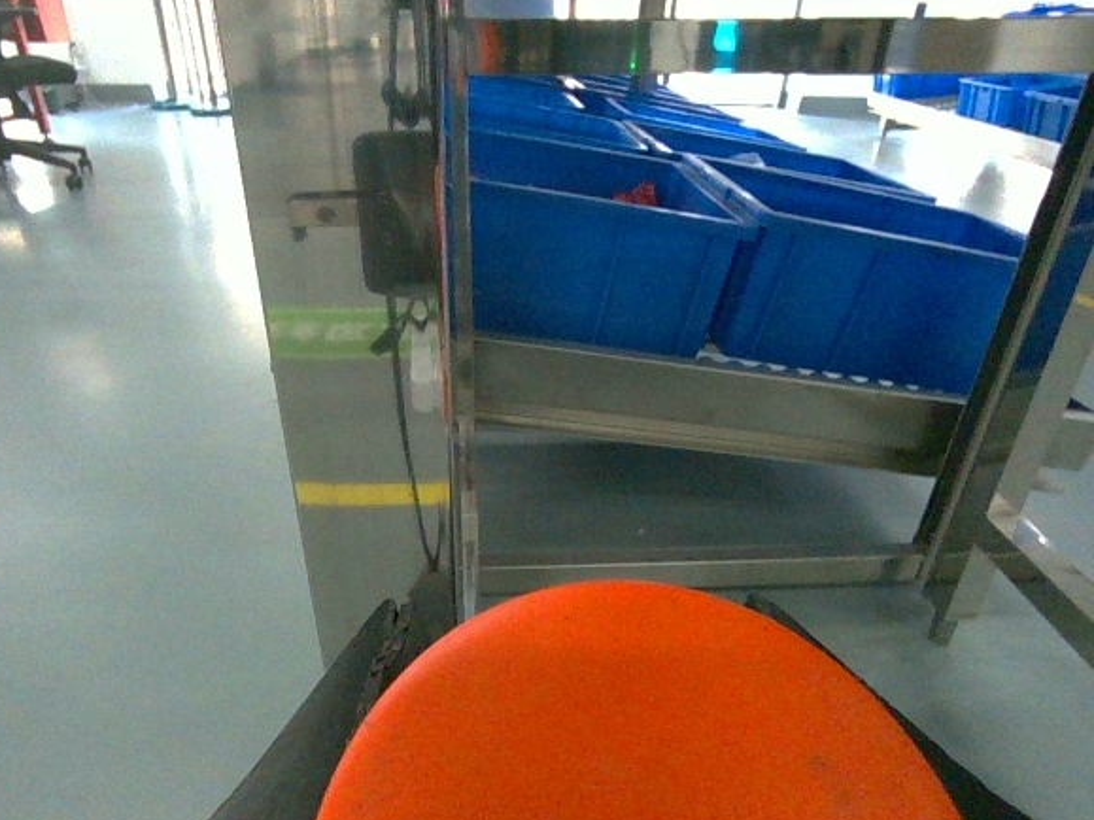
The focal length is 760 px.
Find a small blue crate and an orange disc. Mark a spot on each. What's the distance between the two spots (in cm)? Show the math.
Small blue crate: pixel (626, 297), depth ≈ 84.6 cm
Orange disc: pixel (599, 735), depth ≈ 6.1 cm
Difference in the image plane ≈ 23.2 cm
Depth difference = 84.6 - 6.1 = 78.5 cm
Total distance = √(difference in the image plane² + depth difference²) = √(23.2² + 78.5²) = 81.9 cm
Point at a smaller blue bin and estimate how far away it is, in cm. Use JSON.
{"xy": [575, 127], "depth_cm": 146.3}
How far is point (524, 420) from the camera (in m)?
0.864
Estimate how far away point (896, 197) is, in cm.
114.3
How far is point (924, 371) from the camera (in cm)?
93.5
